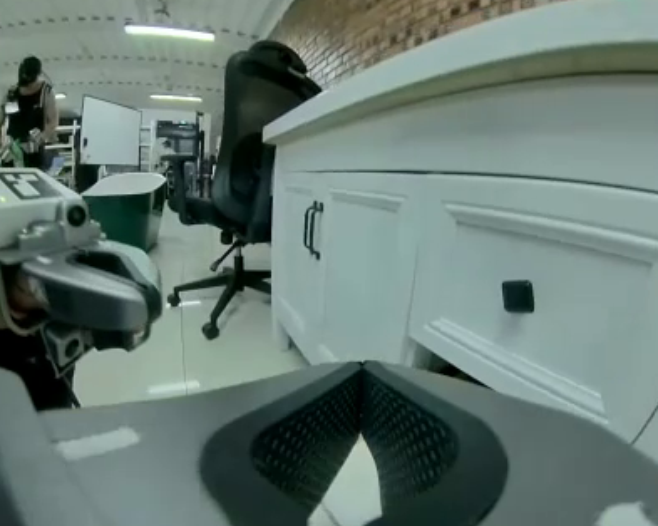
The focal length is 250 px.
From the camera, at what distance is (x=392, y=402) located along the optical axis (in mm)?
79

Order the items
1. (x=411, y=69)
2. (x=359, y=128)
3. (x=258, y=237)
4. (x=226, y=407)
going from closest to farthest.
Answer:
(x=226, y=407), (x=411, y=69), (x=359, y=128), (x=258, y=237)

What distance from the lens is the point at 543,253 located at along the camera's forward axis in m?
0.175

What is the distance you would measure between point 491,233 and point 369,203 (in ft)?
0.684

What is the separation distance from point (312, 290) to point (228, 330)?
24.47 inches

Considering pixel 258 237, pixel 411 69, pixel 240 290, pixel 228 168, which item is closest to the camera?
pixel 411 69

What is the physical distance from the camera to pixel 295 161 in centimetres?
64.2

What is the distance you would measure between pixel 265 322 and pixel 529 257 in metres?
1.084

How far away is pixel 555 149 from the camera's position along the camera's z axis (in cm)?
14.9

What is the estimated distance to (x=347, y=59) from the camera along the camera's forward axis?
113.4cm

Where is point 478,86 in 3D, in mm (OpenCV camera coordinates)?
(149, -181, 194)

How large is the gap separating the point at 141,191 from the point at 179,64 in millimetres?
3494

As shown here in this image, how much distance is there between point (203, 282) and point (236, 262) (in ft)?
0.677

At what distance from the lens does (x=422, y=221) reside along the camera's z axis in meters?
0.296

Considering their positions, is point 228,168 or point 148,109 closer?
point 228,168

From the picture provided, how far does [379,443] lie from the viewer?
3.37 inches

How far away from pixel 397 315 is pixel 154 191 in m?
2.385

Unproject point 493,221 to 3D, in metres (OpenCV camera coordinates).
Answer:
(0.160, -0.038, 0.213)

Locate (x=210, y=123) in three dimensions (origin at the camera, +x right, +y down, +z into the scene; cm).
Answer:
(-221.9, -247.3, 402.3)

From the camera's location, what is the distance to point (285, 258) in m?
0.771

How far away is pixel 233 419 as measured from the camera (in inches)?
2.31

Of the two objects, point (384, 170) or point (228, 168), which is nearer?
point (384, 170)

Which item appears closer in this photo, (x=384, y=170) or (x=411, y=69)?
(x=411, y=69)
